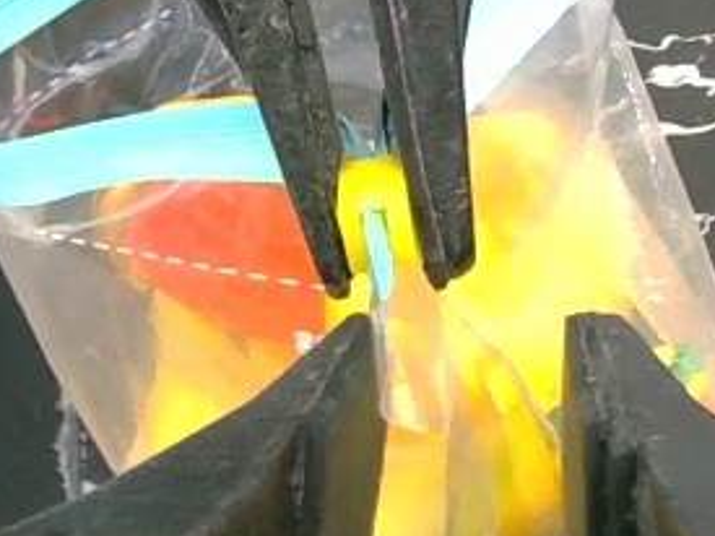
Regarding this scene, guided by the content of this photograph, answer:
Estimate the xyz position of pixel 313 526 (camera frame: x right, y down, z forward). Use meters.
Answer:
(-0.003, 0.022, 0.098)

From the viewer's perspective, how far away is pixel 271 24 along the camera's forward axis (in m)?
0.12

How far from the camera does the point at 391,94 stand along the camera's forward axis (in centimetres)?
12.8

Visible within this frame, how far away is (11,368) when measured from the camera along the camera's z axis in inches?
18.24

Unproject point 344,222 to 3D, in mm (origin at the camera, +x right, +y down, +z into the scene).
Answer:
(-1, -6, 138)

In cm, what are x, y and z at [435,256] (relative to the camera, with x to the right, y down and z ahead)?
(1.0, -0.1, 13.9)

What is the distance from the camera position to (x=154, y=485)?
9.1 cm

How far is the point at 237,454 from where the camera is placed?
0.10 meters

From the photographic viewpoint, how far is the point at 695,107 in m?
0.45

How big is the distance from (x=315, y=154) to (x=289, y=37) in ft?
0.05

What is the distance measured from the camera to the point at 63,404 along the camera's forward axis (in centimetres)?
44.6

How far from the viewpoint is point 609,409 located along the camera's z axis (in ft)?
0.34

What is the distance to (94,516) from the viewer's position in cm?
8.5
